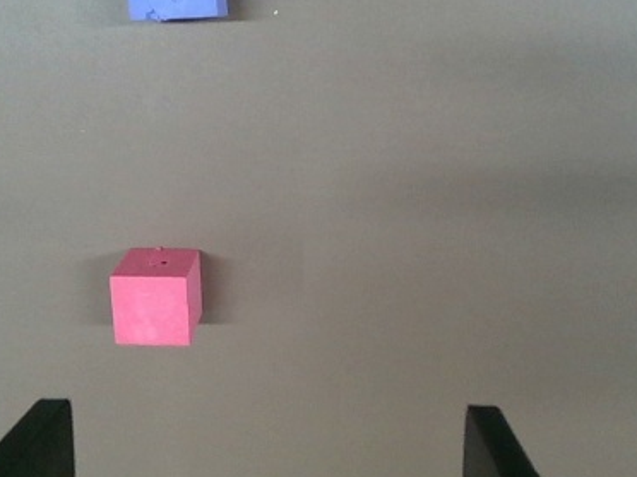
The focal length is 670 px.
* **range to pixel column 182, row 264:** 537 mm.
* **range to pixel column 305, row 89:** 521 mm.
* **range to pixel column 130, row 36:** 506 mm.
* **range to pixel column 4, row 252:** 566 mm.
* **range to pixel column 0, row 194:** 549 mm.
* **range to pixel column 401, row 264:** 572 mm.
